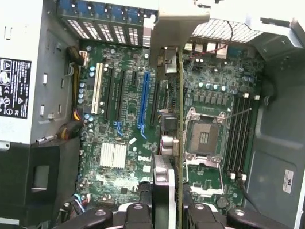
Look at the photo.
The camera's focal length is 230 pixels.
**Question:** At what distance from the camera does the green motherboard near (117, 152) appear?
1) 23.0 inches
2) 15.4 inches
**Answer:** 2) 15.4 inches

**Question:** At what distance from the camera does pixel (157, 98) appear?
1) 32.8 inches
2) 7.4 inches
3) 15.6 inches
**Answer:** 3) 15.6 inches

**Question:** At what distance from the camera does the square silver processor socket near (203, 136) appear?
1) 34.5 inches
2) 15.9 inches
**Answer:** 2) 15.9 inches

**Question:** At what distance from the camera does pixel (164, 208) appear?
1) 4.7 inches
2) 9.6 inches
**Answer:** 1) 4.7 inches

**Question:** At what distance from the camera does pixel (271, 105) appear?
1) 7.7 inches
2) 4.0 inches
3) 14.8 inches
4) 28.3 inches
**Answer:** 3) 14.8 inches

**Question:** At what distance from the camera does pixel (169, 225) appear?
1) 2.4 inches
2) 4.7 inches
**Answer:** 2) 4.7 inches

